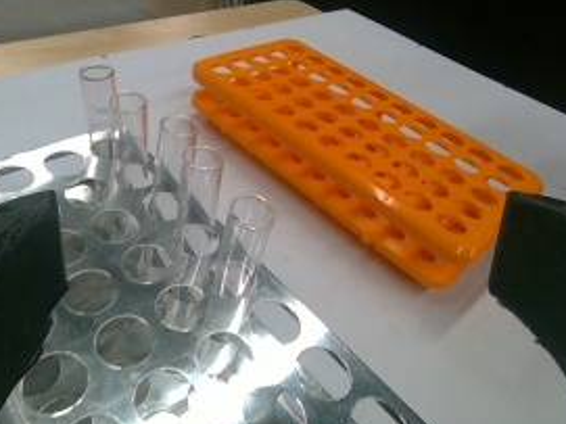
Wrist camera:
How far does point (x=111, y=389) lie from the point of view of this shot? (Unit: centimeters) 13.0 cm.
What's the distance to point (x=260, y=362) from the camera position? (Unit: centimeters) 15.0 cm.
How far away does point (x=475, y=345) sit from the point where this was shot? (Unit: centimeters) 27.3 cm.
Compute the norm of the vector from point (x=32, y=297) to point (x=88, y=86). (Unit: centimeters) 13.5 cm.
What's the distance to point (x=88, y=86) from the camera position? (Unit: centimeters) 18.3 cm.
